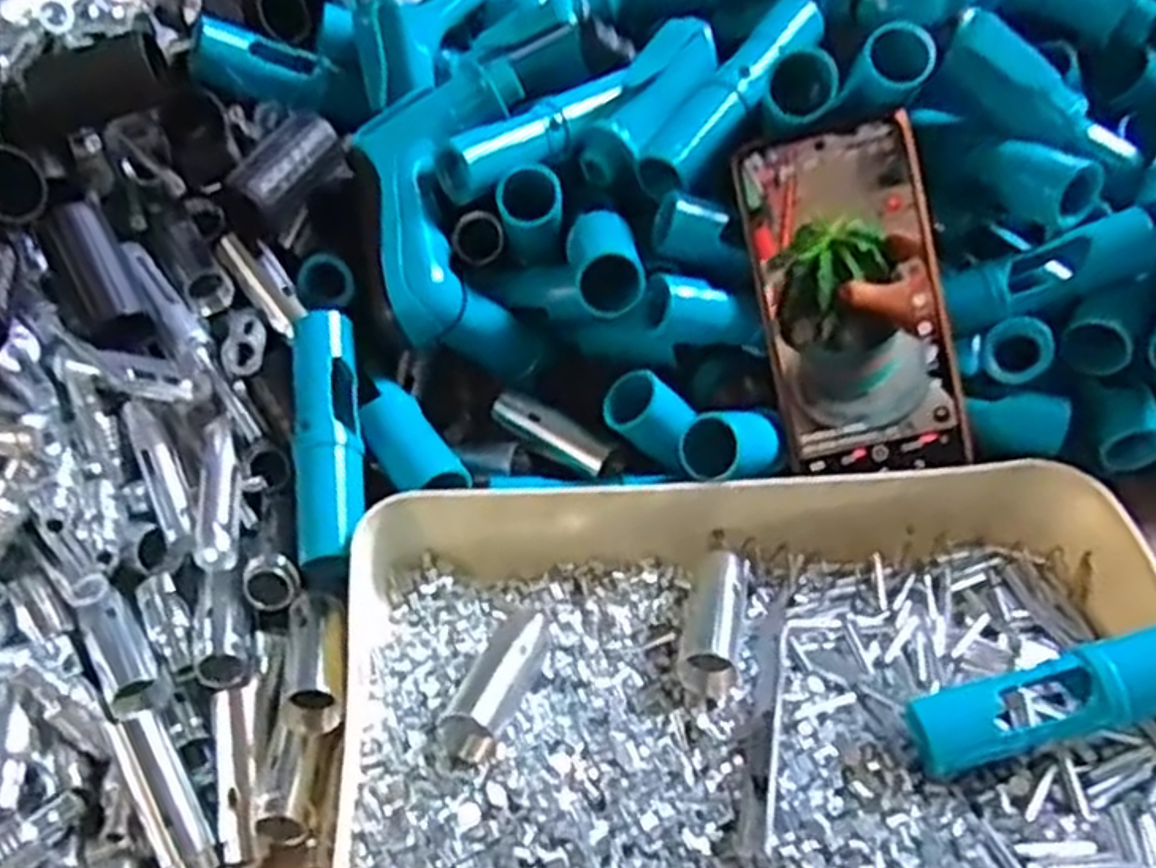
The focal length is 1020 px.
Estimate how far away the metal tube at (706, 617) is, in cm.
43.0
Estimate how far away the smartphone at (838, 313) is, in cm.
45.7
